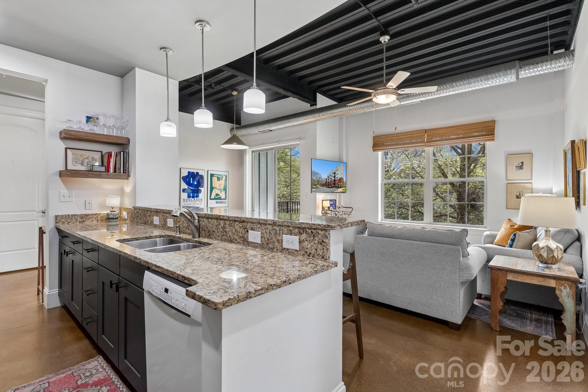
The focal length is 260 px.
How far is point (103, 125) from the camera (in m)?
2.958
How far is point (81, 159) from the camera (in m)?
3.037
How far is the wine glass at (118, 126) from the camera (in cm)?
318.1
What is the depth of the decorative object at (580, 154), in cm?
236.0
